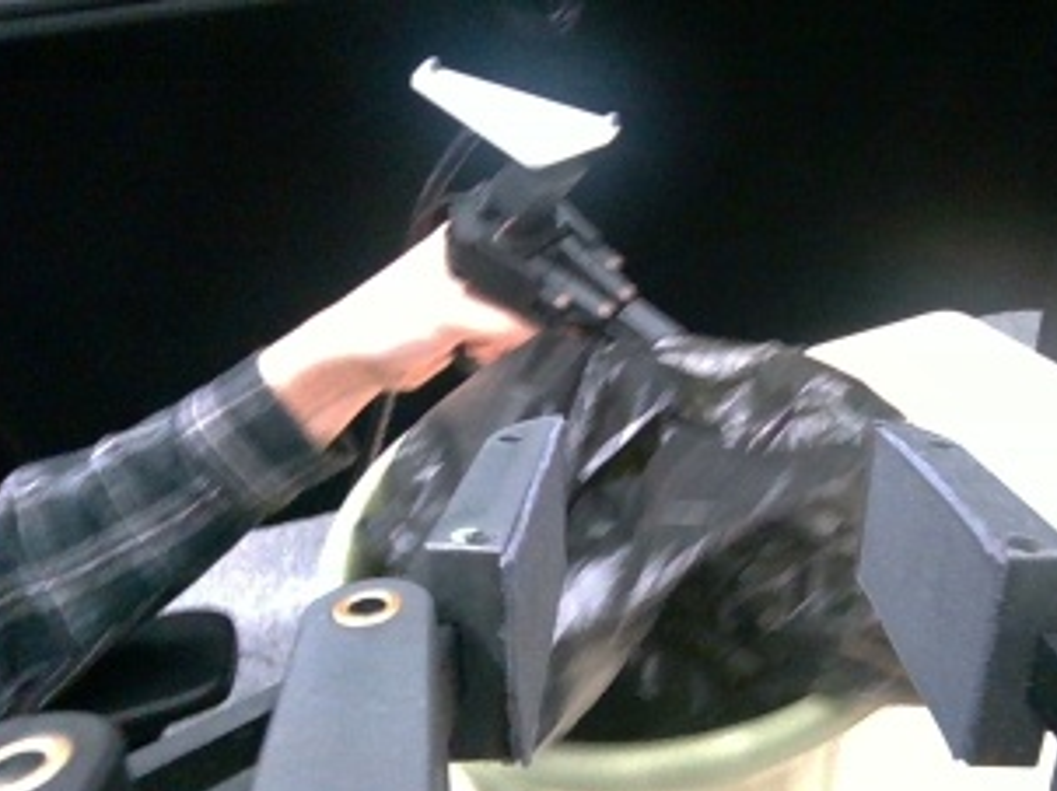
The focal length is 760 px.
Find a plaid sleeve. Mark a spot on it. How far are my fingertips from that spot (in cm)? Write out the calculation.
Where the fingertips would meet: pixel (699, 464), depth ≈ 11.2 cm
Plaid sleeve: pixel (36, 572), depth ≈ 37.7 cm
Forward = object depth - fingertip depth = 37.7 - 11.2 = 26.5 cm
Right of the fingertips ≈ -31.0 cm
Down from the fingertips ≈ 7.0 cm
Total distance = √(forward² + right² + down²) = √(26.5² + (-31.0)² + 7.0²) = 41.4 cm
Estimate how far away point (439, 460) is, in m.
0.255
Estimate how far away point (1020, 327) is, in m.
1.665
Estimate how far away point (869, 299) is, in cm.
144.0
